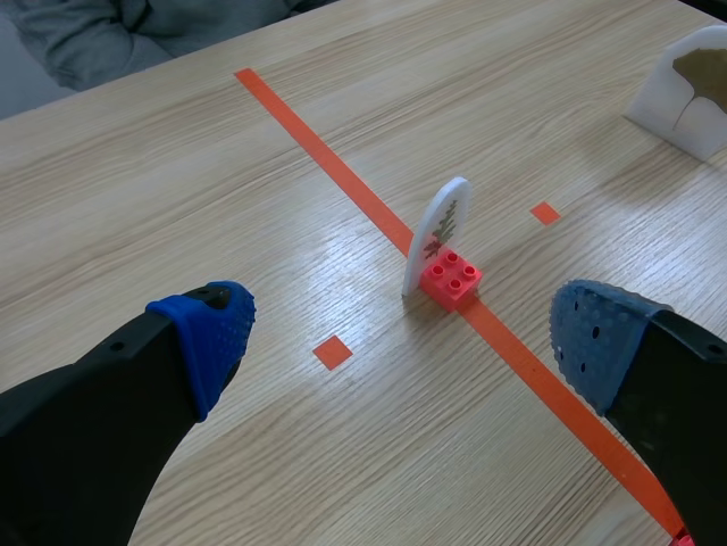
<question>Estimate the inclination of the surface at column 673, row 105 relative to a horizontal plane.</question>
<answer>85°</answer>
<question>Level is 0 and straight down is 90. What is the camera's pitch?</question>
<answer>57°</answer>
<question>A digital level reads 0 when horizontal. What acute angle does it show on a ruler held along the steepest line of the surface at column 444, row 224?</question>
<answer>90°</answer>
